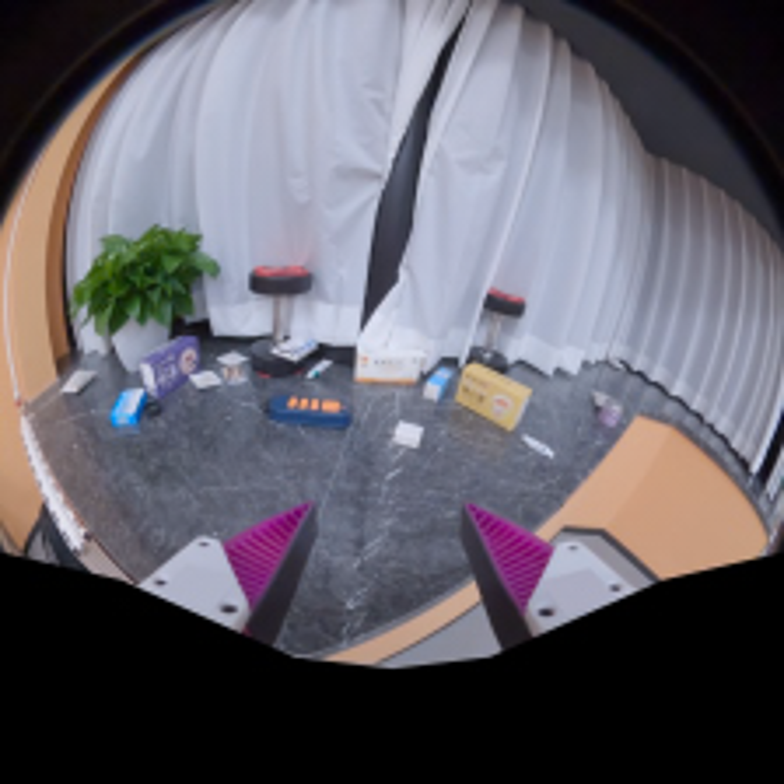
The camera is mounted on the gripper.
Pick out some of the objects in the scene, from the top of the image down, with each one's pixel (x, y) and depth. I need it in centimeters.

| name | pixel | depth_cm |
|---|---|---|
| black red stool | [281, 285] | 64.3 |
| black red stool | [502, 306] | 84.8 |
| white orange box | [372, 365] | 79.5 |
| purple box | [166, 369] | 57.6 |
| blue box | [439, 383] | 78.6 |
| yellow box | [484, 390] | 72.9 |
| dark blue case | [278, 411] | 59.4 |

